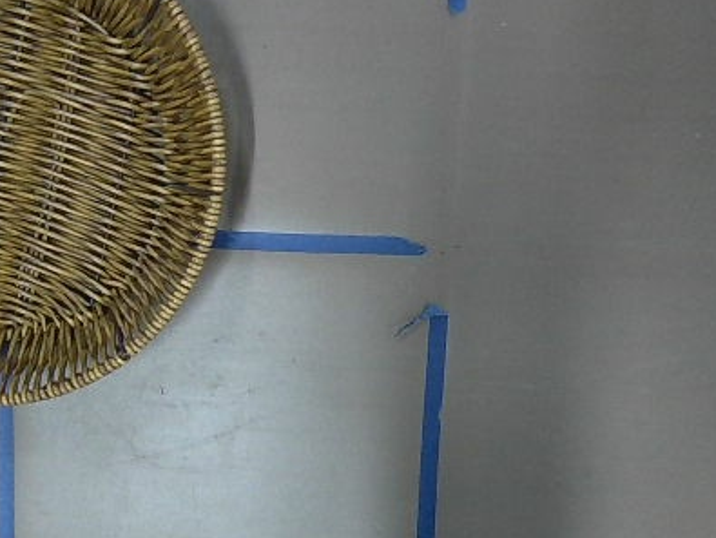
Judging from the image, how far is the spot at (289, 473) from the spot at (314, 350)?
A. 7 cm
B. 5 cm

A

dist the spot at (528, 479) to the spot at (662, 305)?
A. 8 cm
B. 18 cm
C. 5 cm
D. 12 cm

D

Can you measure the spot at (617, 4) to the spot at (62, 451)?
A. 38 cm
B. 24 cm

A

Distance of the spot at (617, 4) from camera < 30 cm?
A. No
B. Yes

A

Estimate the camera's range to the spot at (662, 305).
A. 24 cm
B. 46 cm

B

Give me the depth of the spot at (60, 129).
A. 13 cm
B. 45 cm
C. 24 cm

B

